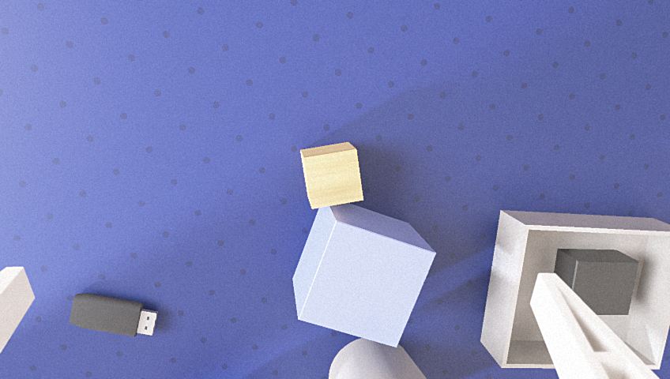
**Question:** Lateral offset direction of the block seen at [599, 278] relative to the TCP: left or right?
**Answer:** right

**Question:** Could you tell me how far to the left or right the block seen at [361, 273] is from the fingers?
**Answer:** right 0.9 inches

**Question:** How much does the wrist need to advance for the fingertips to be even with the plug?
**Answer:** 5.5 inches

**Question:** Operator check: the plug left or right of TCP?
**Answer:** left

